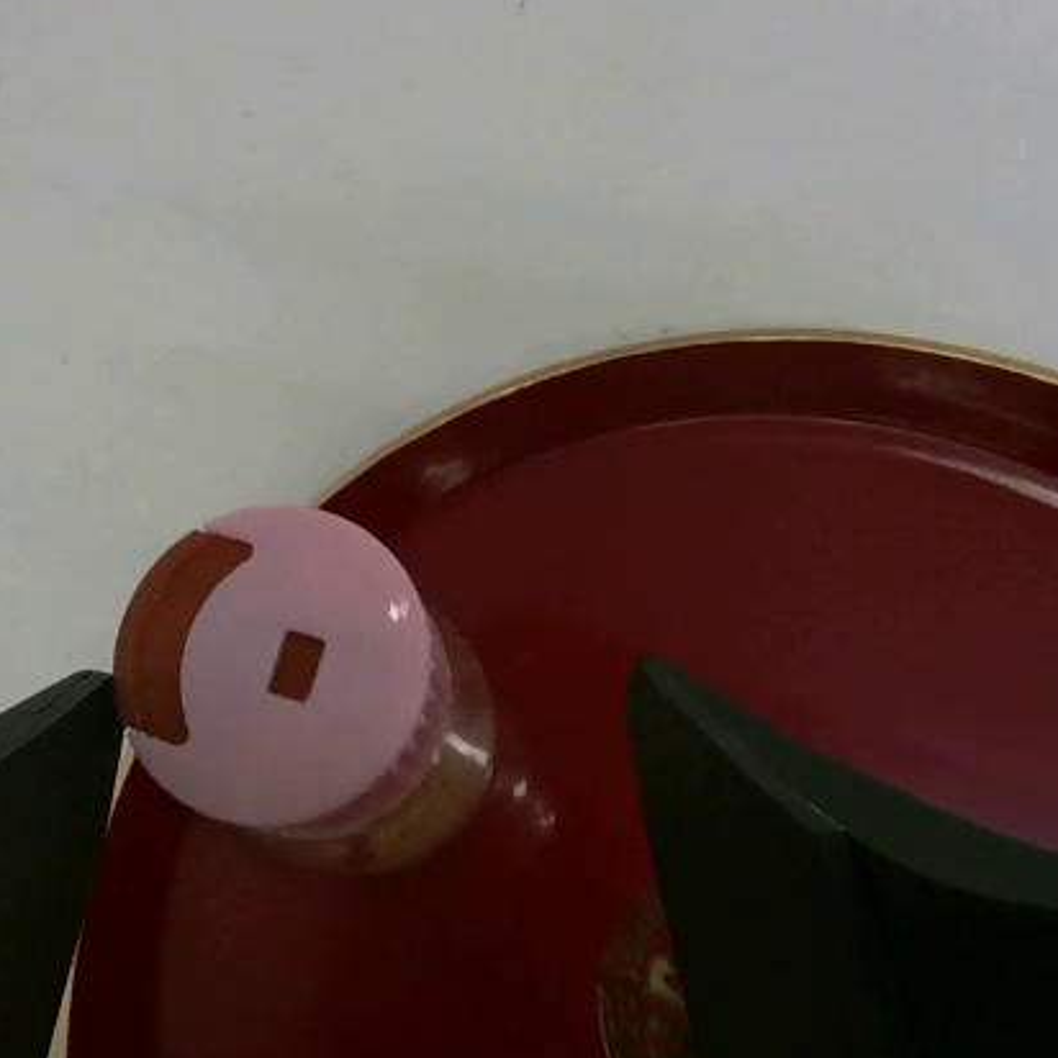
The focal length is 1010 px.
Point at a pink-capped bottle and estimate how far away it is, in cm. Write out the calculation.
Location: (294, 697)
Edges: (246, 829), (378, 542)
Size in the image = sqrt((378 - 246)^2 + (829 - 542)^2) = 316 px
Physical size ≈ 4.7 cm
Depth = focal length * physical size / size in the image = 1010 * 4.7 / 316 = 15.0 cm
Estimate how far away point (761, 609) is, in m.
0.239
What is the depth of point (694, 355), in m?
0.240
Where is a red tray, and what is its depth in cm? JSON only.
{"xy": [933, 555], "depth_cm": 23.5}
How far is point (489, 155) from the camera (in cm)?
30.4
